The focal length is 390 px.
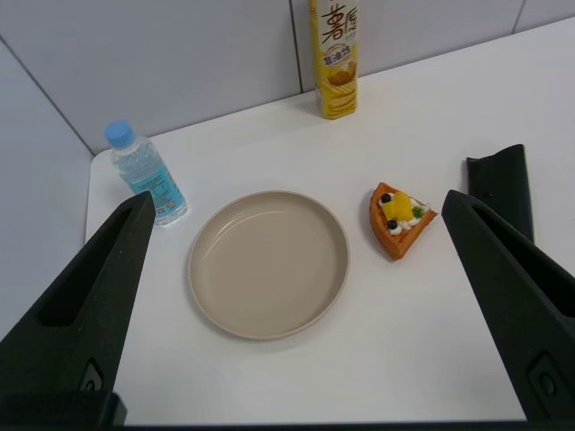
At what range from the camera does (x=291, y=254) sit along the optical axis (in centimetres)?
53.0

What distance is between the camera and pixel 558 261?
47.7cm

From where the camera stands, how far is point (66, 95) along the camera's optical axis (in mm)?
598

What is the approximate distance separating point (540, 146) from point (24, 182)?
72.7cm

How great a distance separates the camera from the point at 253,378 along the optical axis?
1.481ft

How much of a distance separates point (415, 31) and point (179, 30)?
1.302ft

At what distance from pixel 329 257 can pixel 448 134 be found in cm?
28.9

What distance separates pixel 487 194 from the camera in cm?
51.4

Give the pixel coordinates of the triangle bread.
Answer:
(401, 219)

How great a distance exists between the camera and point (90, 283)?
8.5 cm

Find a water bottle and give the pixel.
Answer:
[147, 174]

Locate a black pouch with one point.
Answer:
(502, 187)

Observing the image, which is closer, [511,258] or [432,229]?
[511,258]

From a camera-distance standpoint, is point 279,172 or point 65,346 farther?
point 279,172

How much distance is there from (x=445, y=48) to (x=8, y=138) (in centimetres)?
72.1

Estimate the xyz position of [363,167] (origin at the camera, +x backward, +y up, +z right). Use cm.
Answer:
(-60.5, 7.4, 11.8)

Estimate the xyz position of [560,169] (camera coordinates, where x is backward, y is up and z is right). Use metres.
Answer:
(-0.551, 0.065, 0.382)

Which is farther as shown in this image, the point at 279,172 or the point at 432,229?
the point at 279,172

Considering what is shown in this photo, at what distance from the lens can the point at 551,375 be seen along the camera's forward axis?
0.249 ft

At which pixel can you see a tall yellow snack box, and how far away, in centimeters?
[336,57], 56.5 centimeters

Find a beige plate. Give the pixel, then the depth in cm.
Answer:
[269, 263], 52.7 cm

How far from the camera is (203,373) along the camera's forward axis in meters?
0.462
